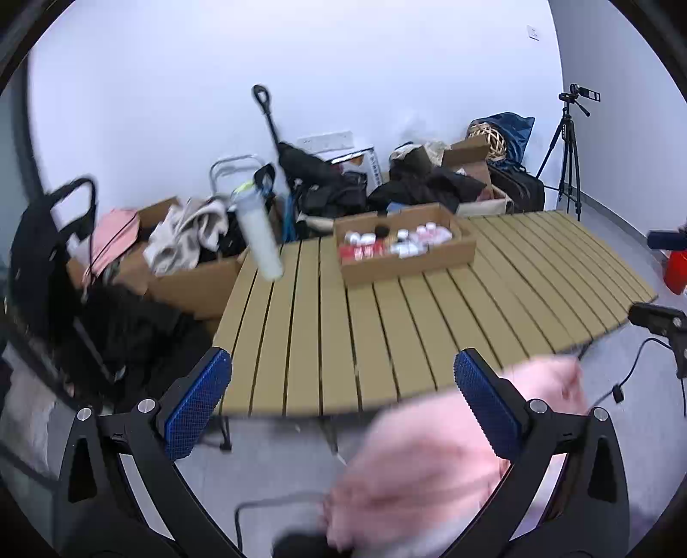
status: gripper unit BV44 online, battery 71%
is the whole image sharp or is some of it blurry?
The middle is fairly clear, but the pink fabric at the bottom and the left edge are blurry.

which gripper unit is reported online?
Unit BV44 is online.

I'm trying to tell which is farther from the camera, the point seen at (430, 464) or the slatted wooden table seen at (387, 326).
The slatted wooden table

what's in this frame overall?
A wrist-camera view of a slatted table holding a cardboard box of small items, with boxes of clothes and bags piled along a white wall and a gripper's two fingers in the foreground.

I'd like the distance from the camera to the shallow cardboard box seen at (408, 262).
54 cm

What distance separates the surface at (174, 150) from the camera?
103 cm

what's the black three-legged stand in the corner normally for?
It's a tripod, used to hold a camera steady.

